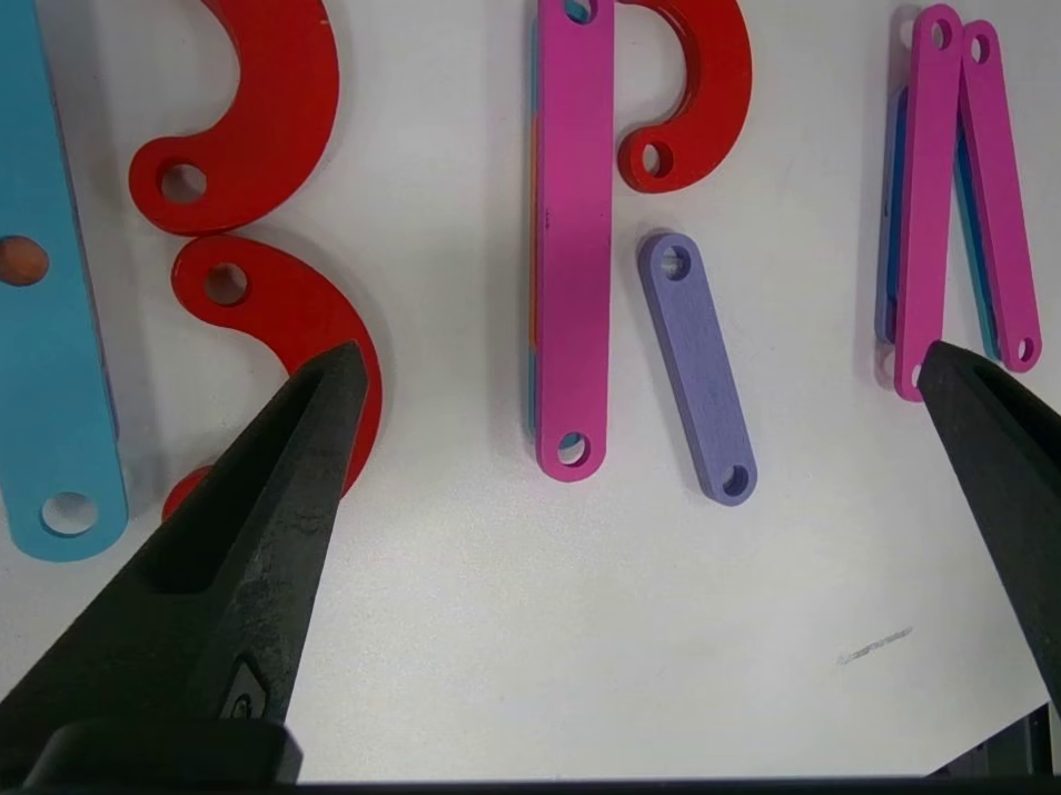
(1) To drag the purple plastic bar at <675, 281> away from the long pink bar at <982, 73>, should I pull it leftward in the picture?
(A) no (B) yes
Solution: B
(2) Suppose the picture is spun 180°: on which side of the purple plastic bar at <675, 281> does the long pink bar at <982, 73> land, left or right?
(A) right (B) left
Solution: B
